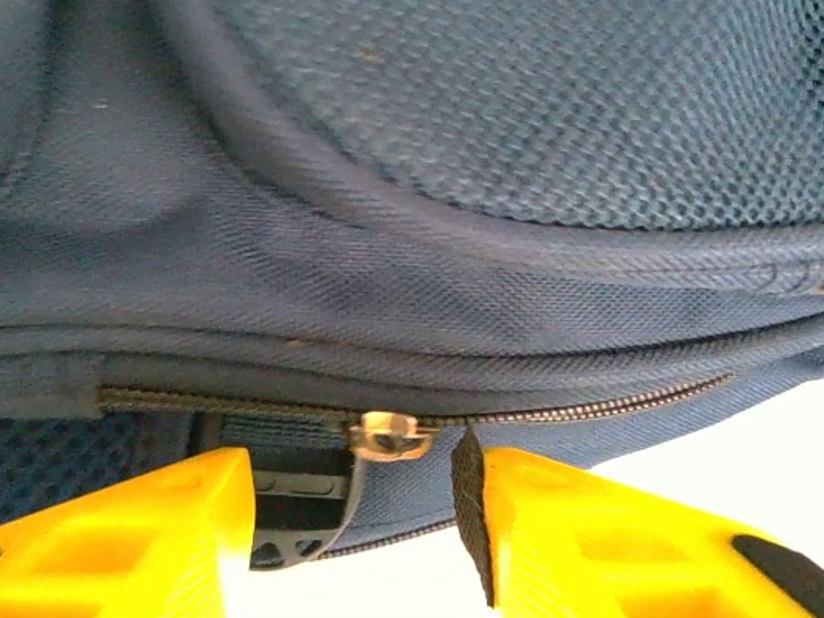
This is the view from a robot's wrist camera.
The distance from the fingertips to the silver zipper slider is 1 centimeter.
